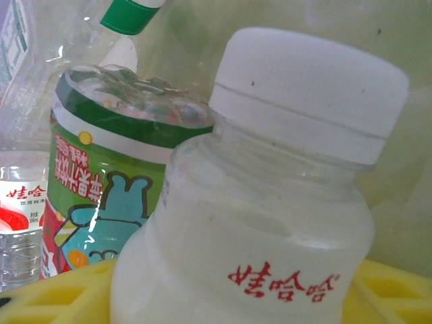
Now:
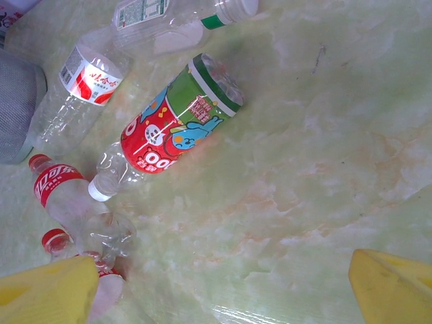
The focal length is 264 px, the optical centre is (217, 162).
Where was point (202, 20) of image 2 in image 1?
[103, 22]
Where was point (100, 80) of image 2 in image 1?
[29, 194]
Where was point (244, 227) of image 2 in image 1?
out of view
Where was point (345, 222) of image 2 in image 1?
out of view
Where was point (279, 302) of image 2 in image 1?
out of view
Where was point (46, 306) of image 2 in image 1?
out of view
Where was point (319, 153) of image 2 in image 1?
out of view
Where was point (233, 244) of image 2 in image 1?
out of view
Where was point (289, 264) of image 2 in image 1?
out of view
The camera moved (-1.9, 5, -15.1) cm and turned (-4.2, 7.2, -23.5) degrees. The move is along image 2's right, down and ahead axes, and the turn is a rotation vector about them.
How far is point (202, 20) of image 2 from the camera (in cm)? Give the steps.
Match in image 1: (103, 22)
Lens distortion: small
Corrected for the turn = (103, 22) rotated by (4.2, -7.2, 23.5) degrees = (134, -57)
Shift in y = -57 - 20 = -77 px
Pixels from centre = -57 - 162 = -219 px
Depth = (focal length · move down - pixels from centre · move ahead) / shift = (264 · 5 - (-219) · (-15.1)) / (-77) = (1320 - 3306.9) / (-77) = -1986.9 / (-77) = 25.8 cm
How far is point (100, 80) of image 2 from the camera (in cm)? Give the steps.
Match in image 1: (29, 194)
Lens distortion: small
Corrected for the turn = (29, 194) rotated by (4.2, -7.2, 23.5) degrees = (-19, 84)
Shift in x = -19 - 100 = -119 px
Pixels from centre = -19 - 217 = -236 px
Depth = (focal length · move right - pixels from centre · move ahead) / shift = (264 · (-1.9) - (-236) · (-15.1)) / (-119) = (-501.6 - 3563.6) / (-119) = -4065.2 / (-119) = 34.2 cm
